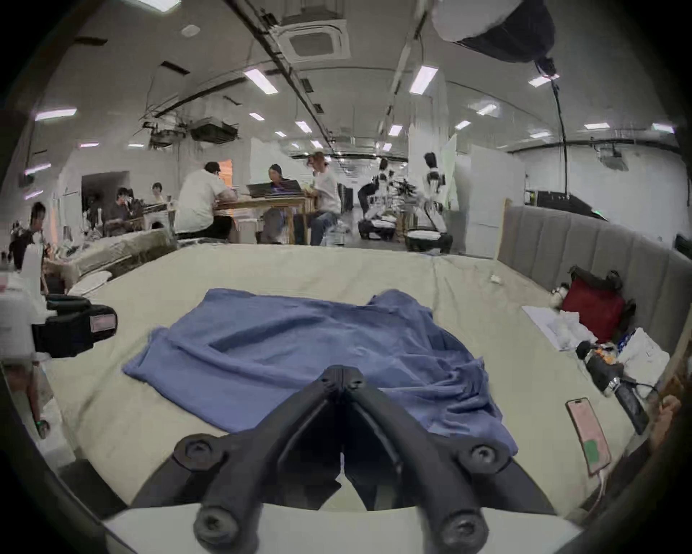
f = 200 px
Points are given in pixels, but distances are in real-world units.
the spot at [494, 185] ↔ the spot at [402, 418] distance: 344 centimetres
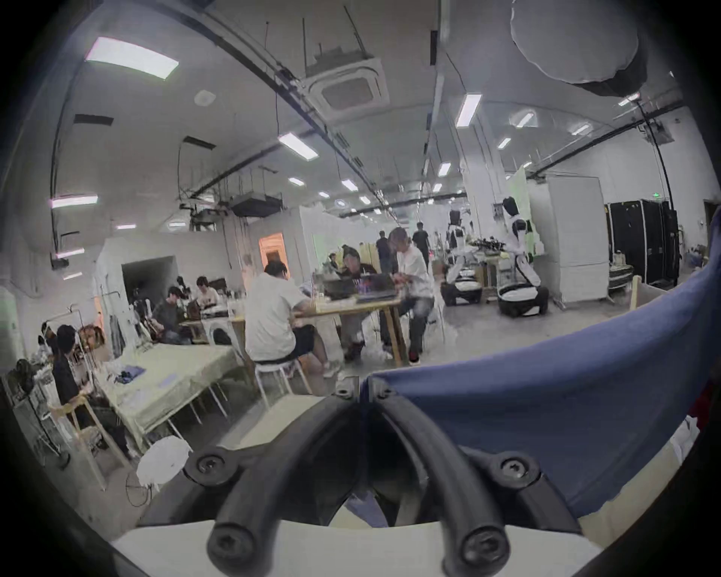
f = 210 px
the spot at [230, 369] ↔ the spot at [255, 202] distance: 556 centimetres
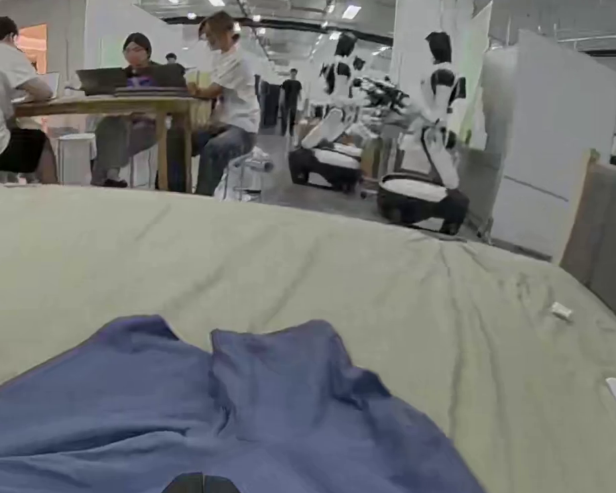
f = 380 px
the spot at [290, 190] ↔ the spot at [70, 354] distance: 321 centimetres
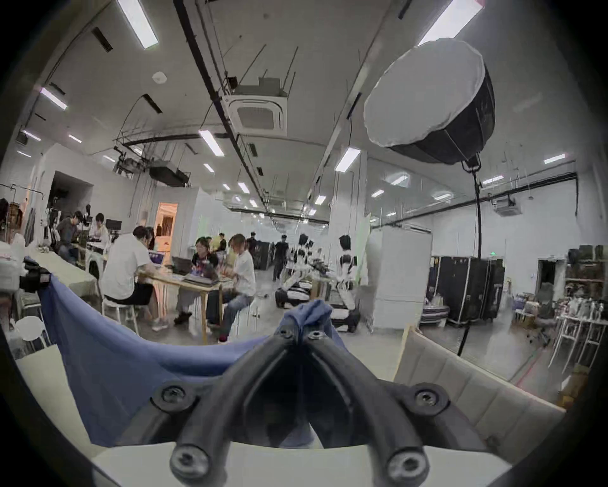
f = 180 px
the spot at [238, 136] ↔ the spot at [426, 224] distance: 793 centimetres
